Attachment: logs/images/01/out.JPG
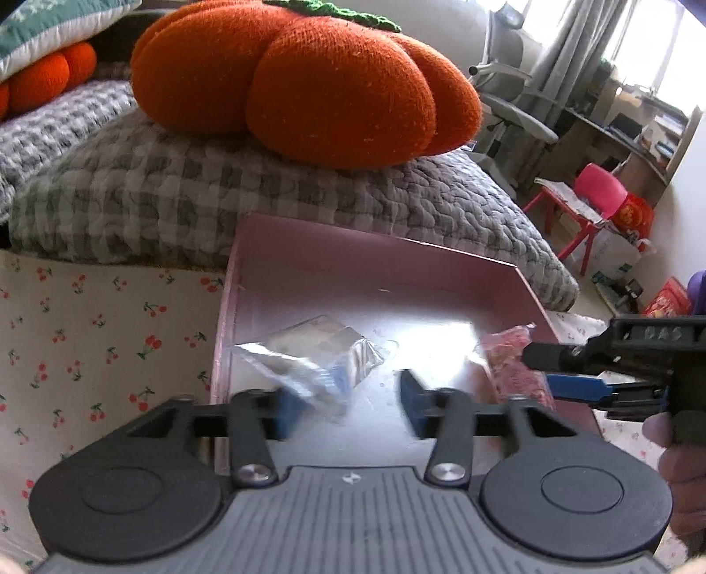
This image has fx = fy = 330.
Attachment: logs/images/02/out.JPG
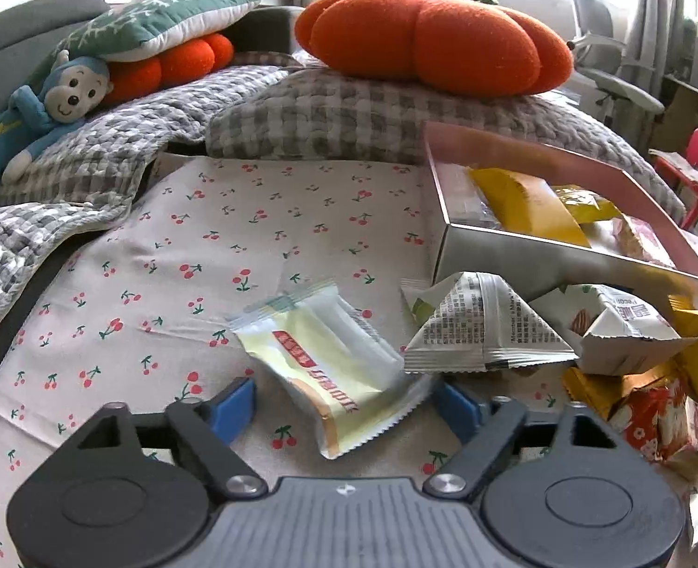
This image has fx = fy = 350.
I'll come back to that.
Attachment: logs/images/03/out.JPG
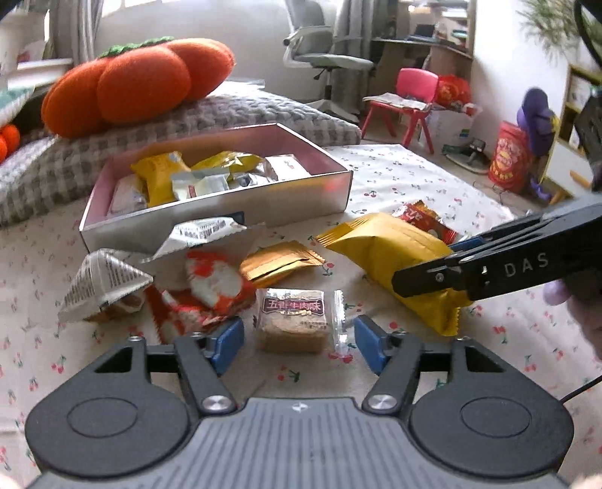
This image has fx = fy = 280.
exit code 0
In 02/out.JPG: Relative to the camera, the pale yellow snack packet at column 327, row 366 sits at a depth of 14.4 centimetres.
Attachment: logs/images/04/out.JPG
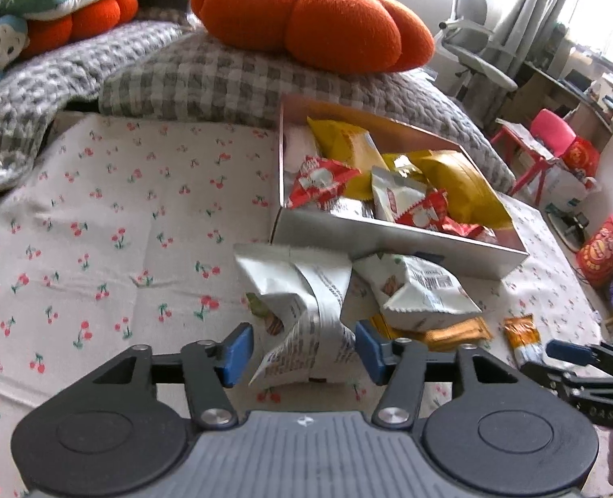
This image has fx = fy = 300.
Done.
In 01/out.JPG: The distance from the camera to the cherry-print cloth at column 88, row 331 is 16.7 centimetres.
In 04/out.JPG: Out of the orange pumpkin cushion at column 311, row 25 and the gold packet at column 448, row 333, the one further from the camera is the orange pumpkin cushion.
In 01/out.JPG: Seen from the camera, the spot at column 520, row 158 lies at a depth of 172.7 centimetres.
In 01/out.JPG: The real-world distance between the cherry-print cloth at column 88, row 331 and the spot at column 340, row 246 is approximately 19.6 centimetres.
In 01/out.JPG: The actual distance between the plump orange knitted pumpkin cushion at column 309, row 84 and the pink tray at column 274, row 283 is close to 14.1 centimetres.
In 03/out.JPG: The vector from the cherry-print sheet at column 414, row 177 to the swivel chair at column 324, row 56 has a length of 151.0 centimetres.
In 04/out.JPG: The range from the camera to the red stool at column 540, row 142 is 121.1 centimetres.
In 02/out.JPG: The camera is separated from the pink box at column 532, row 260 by 17.3 centimetres.
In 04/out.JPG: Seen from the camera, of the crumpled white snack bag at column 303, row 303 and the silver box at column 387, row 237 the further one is the silver box.
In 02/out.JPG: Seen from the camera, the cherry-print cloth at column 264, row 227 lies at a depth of 25.8 centimetres.
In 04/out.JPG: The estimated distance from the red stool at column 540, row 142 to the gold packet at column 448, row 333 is 170.9 centimetres.
